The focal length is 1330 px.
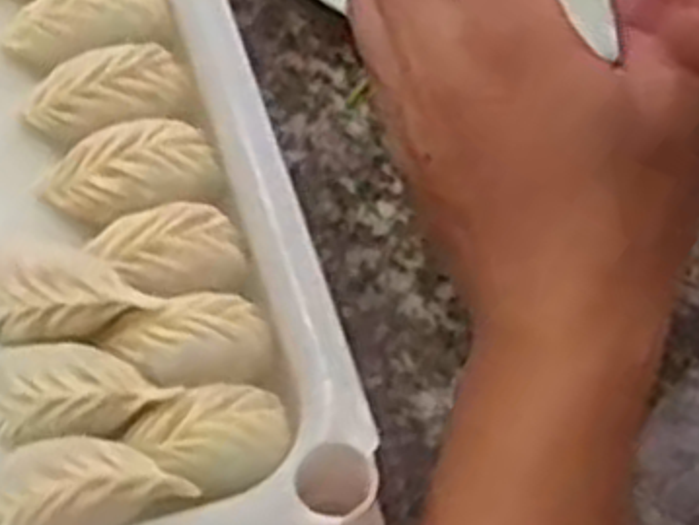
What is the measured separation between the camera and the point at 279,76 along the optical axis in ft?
1.606

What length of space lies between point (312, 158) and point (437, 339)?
0.082 m

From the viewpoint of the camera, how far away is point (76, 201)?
0.379 meters

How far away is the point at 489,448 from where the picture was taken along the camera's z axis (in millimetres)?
350

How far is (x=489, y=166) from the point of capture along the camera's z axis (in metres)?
0.379

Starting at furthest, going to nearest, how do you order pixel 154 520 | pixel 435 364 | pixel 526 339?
pixel 435 364 > pixel 526 339 > pixel 154 520

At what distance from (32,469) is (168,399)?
0.038m

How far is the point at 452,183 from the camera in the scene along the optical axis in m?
0.390

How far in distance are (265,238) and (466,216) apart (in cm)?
6.1

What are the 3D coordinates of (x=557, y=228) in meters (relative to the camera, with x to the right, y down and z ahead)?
(0.058, -0.009, 0.370)

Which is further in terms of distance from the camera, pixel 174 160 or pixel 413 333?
pixel 413 333

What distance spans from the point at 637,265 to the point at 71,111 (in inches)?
6.54

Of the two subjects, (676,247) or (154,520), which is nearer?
(154,520)

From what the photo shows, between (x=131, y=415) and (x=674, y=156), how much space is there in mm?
164

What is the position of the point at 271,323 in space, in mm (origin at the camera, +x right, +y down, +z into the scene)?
(-21, 17, 358)

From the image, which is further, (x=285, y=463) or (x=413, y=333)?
(x=413, y=333)

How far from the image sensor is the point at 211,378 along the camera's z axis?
13.57 inches

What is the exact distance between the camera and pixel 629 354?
36.0 centimetres

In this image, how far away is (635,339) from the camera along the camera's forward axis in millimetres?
361

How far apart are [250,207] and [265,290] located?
2.5 cm

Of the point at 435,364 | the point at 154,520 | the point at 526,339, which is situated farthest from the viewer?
the point at 435,364

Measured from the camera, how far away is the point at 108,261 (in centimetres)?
36.1

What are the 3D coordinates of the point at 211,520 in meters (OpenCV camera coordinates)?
(-0.034, 0.064, 0.326)
